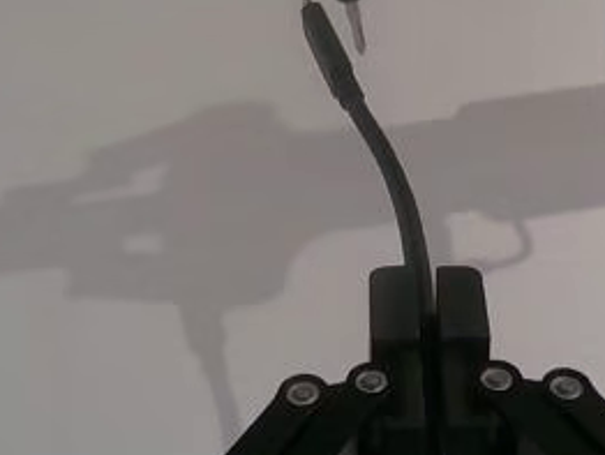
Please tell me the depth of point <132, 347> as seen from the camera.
About 12.0 in from the camera.
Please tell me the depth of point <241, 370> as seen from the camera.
About 11.6 in from the camera.
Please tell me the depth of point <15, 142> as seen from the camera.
About 14.7 in from the camera.
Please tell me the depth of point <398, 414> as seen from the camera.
About 5.9 in from the camera.
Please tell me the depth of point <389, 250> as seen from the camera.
About 12.6 in from the camera.
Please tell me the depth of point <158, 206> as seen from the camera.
About 13.5 in from the camera.
